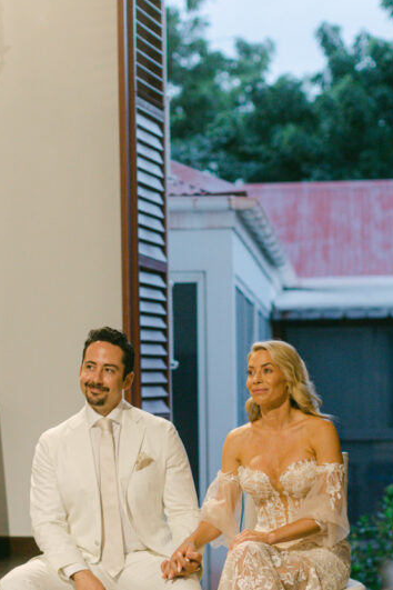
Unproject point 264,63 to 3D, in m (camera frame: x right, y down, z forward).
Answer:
(1.20, -4.05, 19.22)

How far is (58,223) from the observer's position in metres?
5.15

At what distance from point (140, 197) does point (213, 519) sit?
1.99 m

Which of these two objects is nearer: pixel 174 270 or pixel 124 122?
pixel 124 122

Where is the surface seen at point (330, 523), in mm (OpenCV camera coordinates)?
(425, 726, 3363)

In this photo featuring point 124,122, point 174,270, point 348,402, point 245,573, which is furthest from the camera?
point 348,402

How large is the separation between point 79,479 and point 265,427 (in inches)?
26.0

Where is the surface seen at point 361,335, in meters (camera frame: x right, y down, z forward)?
(1.55, 0.38, 10.10)

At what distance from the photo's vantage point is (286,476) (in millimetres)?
3400

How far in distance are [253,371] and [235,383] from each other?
11.3ft

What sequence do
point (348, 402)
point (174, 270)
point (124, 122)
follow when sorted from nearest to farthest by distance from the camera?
point (124, 122), point (174, 270), point (348, 402)

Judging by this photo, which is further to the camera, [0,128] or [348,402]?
[348,402]

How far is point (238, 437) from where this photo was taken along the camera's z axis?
11.6ft

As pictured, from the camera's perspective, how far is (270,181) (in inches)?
726

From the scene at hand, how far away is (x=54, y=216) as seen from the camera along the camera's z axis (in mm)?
5160

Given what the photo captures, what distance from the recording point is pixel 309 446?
3469 millimetres

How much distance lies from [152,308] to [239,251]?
7.73 ft

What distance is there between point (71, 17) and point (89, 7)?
0.10m

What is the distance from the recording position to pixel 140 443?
367 cm

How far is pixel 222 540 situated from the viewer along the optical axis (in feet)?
11.6

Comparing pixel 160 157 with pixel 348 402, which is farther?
pixel 348 402

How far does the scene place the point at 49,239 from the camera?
515 centimetres

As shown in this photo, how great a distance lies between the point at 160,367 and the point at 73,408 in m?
0.46
